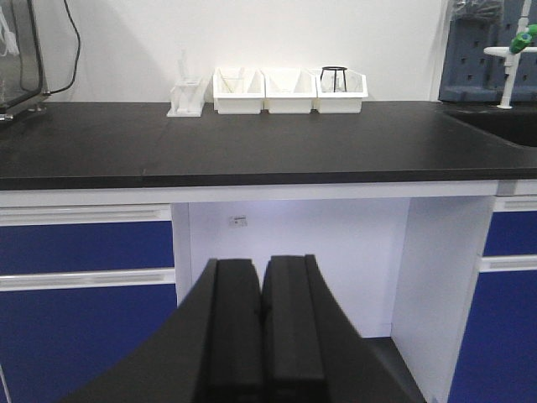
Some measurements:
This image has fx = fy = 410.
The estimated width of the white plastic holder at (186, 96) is 9.7 cm.
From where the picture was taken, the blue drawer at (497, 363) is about 101.9 cm away.
